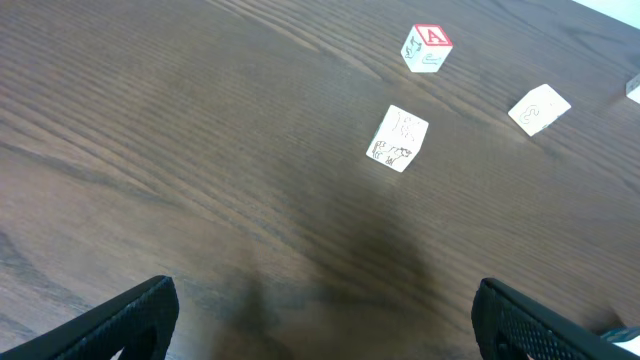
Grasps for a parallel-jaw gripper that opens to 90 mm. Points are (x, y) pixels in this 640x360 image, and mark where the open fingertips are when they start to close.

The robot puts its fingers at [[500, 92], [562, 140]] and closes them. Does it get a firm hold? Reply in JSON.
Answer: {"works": true}

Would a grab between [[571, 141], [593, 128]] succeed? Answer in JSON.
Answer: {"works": false, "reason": "misses"}

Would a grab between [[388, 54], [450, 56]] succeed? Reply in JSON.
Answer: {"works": true}

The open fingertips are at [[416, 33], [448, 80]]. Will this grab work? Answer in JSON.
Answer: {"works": true}

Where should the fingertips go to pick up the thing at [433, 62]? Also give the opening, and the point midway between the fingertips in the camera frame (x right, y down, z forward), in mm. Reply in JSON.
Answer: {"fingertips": [[392, 54], [448, 57]], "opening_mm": 63, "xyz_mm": [94, -118, 307]}

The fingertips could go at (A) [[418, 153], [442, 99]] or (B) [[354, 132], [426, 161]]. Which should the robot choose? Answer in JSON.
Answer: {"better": "B", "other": "finger_hits_object"}

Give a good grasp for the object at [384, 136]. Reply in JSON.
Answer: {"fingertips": [[359, 131], [423, 162]]}

